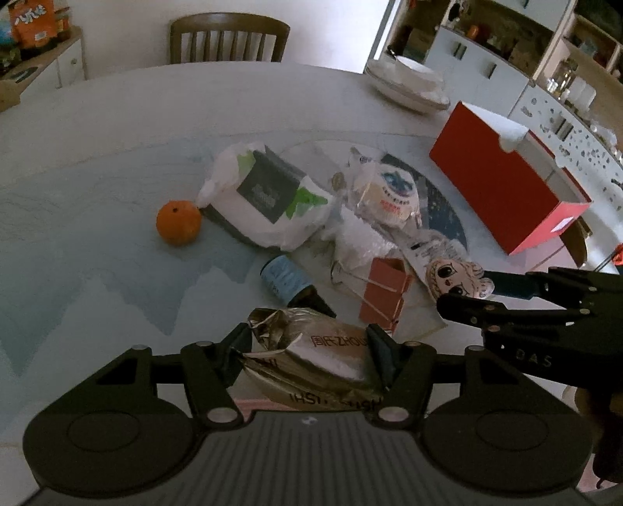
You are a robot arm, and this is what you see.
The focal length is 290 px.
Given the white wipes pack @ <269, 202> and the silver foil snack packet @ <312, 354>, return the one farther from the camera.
The white wipes pack
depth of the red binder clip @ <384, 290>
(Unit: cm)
19.8cm
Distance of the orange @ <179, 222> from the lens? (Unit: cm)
20.6cm
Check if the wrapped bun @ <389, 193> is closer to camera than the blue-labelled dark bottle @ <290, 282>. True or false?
False
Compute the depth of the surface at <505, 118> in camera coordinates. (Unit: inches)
15.5in
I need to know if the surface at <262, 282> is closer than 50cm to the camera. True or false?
True
